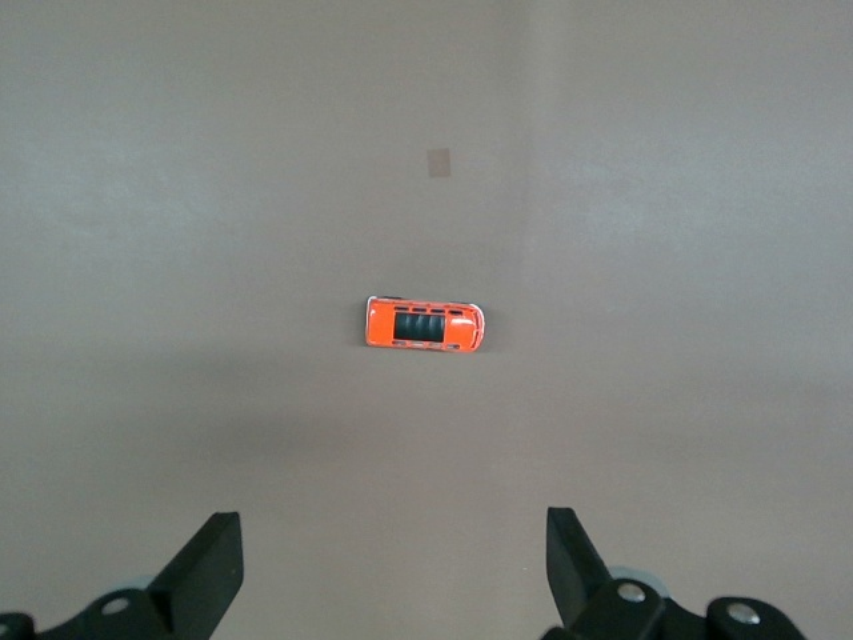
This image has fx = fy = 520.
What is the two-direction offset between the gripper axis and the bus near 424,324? Shift 0.004 m to the right and 0.033 m up.
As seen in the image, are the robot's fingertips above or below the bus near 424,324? The robot's fingertips appear below the bus near 424,324 in the image.
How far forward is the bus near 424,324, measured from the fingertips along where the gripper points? 0.351 m in the pointing direction.
